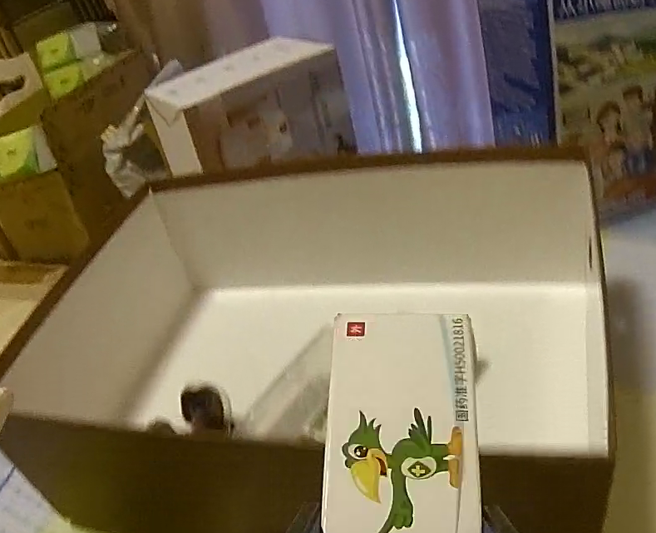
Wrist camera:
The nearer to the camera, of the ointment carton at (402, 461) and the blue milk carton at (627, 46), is the ointment carton.
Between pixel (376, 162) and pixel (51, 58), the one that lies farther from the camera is pixel (51, 58).
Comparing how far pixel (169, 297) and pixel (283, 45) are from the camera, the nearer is pixel (169, 297).
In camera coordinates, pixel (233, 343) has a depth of 494 mm.
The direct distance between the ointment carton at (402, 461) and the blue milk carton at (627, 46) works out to 420 mm.
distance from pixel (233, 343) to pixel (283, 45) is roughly 389 mm
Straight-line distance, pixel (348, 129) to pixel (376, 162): 282 mm.
